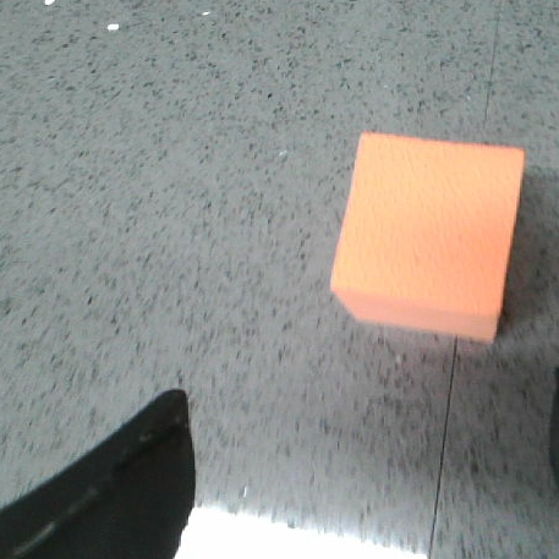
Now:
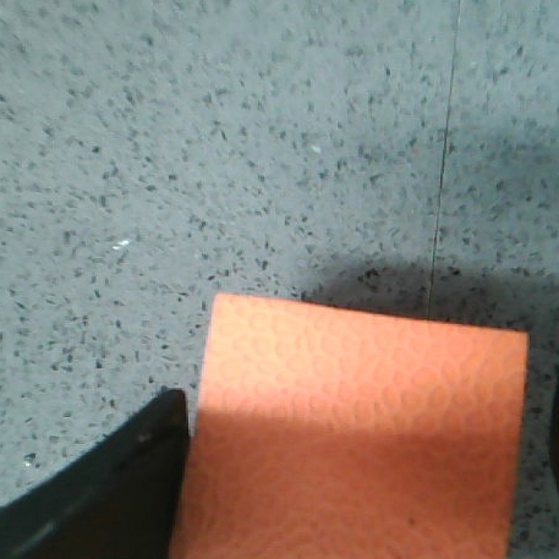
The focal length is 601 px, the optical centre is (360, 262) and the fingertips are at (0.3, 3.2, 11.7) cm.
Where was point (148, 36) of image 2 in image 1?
[302, 27]
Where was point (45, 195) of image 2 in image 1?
[238, 122]
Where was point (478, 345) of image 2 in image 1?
[496, 162]
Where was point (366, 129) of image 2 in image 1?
[438, 81]
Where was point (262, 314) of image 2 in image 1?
[384, 144]
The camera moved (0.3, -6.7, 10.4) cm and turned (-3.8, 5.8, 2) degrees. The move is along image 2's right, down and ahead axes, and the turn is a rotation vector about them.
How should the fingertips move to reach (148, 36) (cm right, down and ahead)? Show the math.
In image 1: (302, 27)
Lens distortion: small
Corrected for the turn = (302, 27) rotated by (3.8, -5.8, -2) degrees = (228, -21)
Shift in x = 228 - 148 = 80 px
Pixels from centre = 228 - 360 = -132 px
Depth = (focal length * move right - pixels from centre * move ahead) / shift = (601 * 0.3 - (-132) * 10.4) / 80 = (180.3 - (-1372.8)) / 80 = 1553.1 / 80 = 19.4 cm
Right of the camera = (x - centre x) * depth / focal length = (148 - 360) * 19.4 / 601 = -6.8 cm
Down from the camera = (y - centre y) * depth / focal length = (36 - 262) * 19.4 / 601 = -7.3 cm
From the fingertips = (right, down, depth) - fingertips = (-6.8, -7.3, 19.4) - (0.3, 3.2, 11.7) = (-7.1, -10.5, 7.7) cm
Is that point where the fingertips would close? no
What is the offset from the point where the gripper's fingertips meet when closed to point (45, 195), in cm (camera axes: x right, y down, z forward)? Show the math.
In image 1: (238, 122)
Lens distortion: small
Corrected for the turn = (238, 122) rotated by (3.8, -5.8, -2) degrees = (164, 80)
Shift in x = 164 - 45 = 119 px
Pixels from centre = 164 - 360 = -196 px
Depth = (focal length * move right - pixels from centre * move ahead) / shift = (601 * 0.3 - (-196) * 10.4) / 119 = (180.3 - (-2038.4)) / 119 = 2218.7 / 119 = 18.6 cm
Right of the camera = (x - centre x) * depth / focal length = (45 - 360) * 18.6 / 601 = -9.7 cm
Down from the camera = (y - centre y) * depth / focal length = (195 - 262) * 18.6 / 601 = -2.1 cm
From the fingertips = (right, down, depth) - fingertips = (-9.7, -2.1, 18.6) - (0.3, 3.2, 11.7) = (-10.0, -5.3, 6.9) cm
Is that point where the fingertips would close? no
